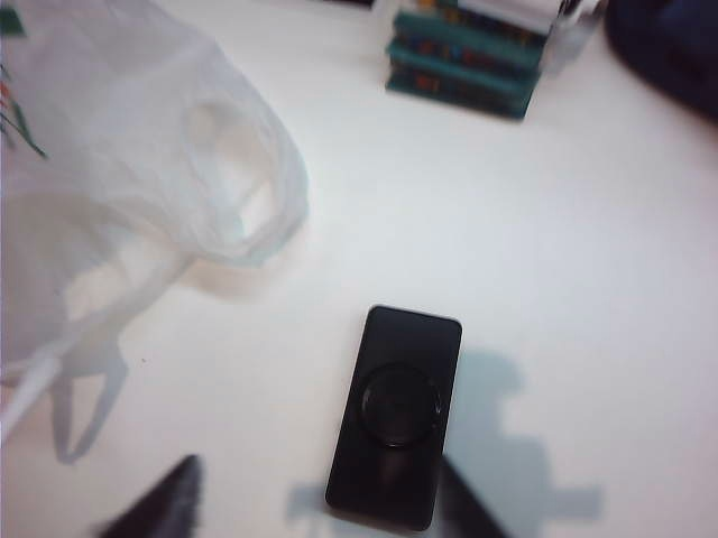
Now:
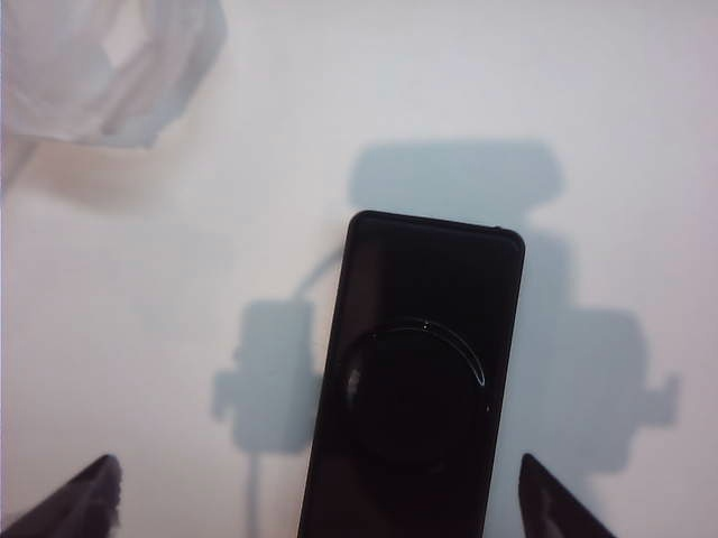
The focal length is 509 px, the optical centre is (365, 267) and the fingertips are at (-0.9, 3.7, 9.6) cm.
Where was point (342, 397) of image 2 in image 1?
[360, 403]
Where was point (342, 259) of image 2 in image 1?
[363, 329]
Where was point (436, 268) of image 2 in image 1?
[414, 336]
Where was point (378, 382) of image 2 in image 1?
[380, 395]
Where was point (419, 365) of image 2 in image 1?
[403, 387]
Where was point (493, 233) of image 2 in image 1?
[444, 320]
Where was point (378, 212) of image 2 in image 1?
[385, 306]
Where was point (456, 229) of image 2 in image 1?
[425, 317]
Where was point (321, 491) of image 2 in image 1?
[344, 458]
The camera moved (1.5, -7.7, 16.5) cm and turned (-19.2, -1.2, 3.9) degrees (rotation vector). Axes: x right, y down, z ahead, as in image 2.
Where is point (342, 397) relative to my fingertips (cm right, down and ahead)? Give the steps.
Match in image 1: (360, 403)
Lens distortion: small
Without the rotation = (360, 403) rotated by (19.2, 1.2, -3.9) degrees = (374, 229)
Shift in y = 229 - 397 = -168 px
Pixels from centre = 229 - 267 = -38 px
Depth = (focal length * move down - pixels from centre * move ahead) / shift = (509 * (-7.7) - (-38) * 16.5) / (-168) = (-3919.3 - (-627)) / (-168) = -3292.3 / (-168) = 19.6 cm
Right of the camera = (x - centre x) * depth / focal length = (342 - 365) * 19.6 / 509 = -0.9 cm
Down from the camera = (y - centre y) * depth / focal length = (397 - 267) * 19.6 / 509 = 5.0 cm
Offset = (right, down, depth) - fingertips = (-0.9, 5.0, 19.6) - (-0.9, 3.7, 9.6) = (0.0, 1.3, 10.0) cm
If I closed now, would that point be between the fingertips? no
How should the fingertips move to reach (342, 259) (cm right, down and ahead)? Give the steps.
Match in image 1: (363, 329)
Lens distortion: small
Without the rotation = (363, 329) rotated by (19.2, 1.2, -3.9) degrees = (372, 156)
Shift in y = 156 - 259 = -103 px
Pixels from centre = 156 - 267 = -111 px
Depth = (focal length * move down - pixels from centre * move ahead) / shift = (509 * (-7.7) - (-111) * 16.5) / (-103) = (-3919.3 - (-1831.5)) / (-103) = -2087.8 / (-103) = 20.3 cm
Right of the camera = (x - centre x) * depth / focal length = (342 - 365) * 20.3 / 509 = -0.9 cm
Down from the camera = (y - centre y) * depth / focal length = (259 - 267) * 20.3 / 509 = -0.3 cm
Offset = (right, down, depth) - fingertips = (-0.9, -0.3, 20.3) - (-0.9, 3.7, 9.6) = (0.0, -4.0, 10.7) cm
If I closed now, would that point be between the fingertips? no
